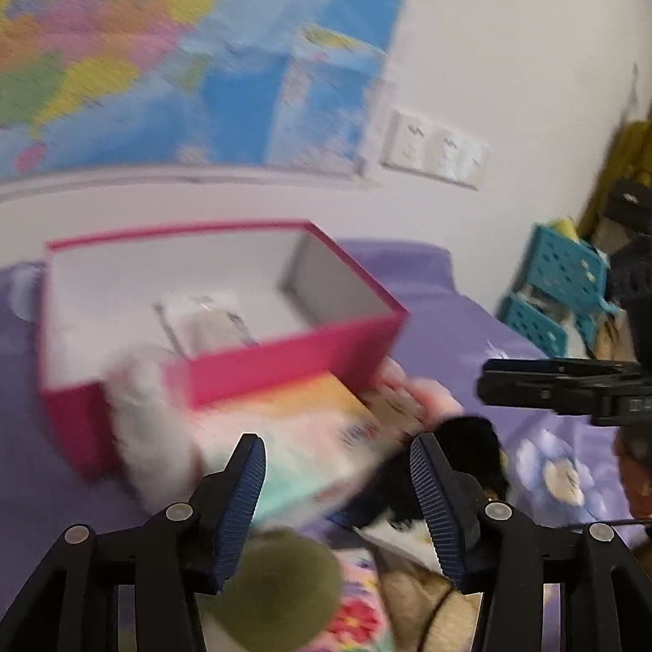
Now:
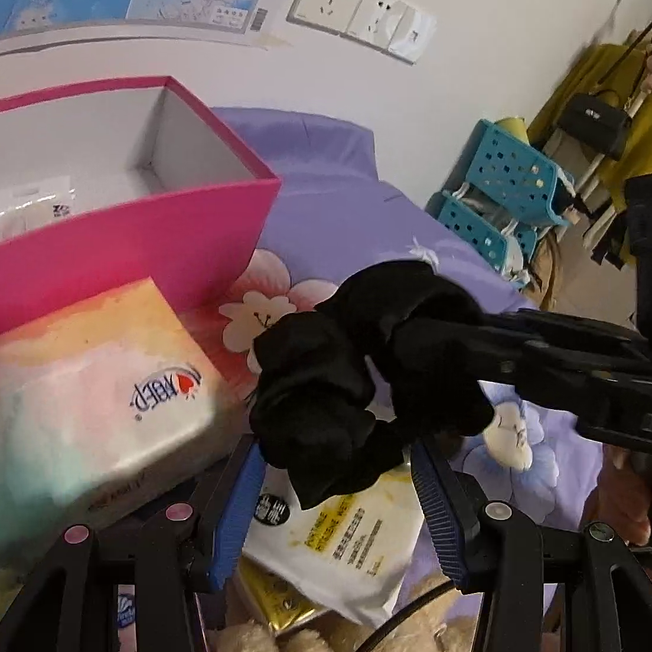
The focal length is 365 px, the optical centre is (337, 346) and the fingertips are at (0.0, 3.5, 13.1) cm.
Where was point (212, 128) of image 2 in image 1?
[351, 268]
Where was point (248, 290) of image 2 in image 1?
[380, 384]
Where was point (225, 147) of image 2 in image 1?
[364, 285]
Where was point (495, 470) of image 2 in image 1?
[554, 505]
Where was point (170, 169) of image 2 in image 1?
[314, 294]
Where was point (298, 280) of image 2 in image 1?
[411, 376]
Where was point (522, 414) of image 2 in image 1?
[575, 468]
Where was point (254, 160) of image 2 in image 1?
[387, 295]
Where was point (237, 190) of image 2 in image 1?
[379, 322]
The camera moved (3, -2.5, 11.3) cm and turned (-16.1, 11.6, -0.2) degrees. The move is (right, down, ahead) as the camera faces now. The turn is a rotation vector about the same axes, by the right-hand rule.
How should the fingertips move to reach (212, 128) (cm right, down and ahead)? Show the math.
In image 1: (351, 268)
Lens distortion: too large to triangulate
Depth by eye ≈ 19.5 cm
Right of the camera ≈ -8.1 cm
Down from the camera ≈ -14.1 cm
From the fingertips = (right, down, depth) − fingertips = (-8.1, -14.1, 19.5) − (0.0, 3.5, 13.1) = (-8.1, -17.6, 6.4) cm
Would the fingertips close on that exact spot? no
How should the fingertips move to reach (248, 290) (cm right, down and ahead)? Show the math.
In image 1: (380, 384)
Lens distortion: small
Corrected for the turn = (380, 384) rotated by (16.1, -11.6, 0.2) degrees = (305, 280)
Disparity in x = 305 − 248 = 57 px
Pixels from centre = 305 − 337 = -32 px
Depth = (focal length × move right − pixels from centre × move ahead) ÷ disparity = (365 × 3 − (-32) × 11.3) ÷ 57 = (1095 − (-361.6)) ÷ 57 = 1456.6 ÷ 57 = 25.6 cm
Right of the camera ≈ -6.4 cm
Down from the camera ≈ -4.1 cm
From the fingertips = (right, down, depth) − fingertips = (-6.4, -4.1, 25.6) − (0.0, 3.5, 13.1) = (-6.4, -7.6, 12.5) cm
Would the fingertips close on that exact spot? no
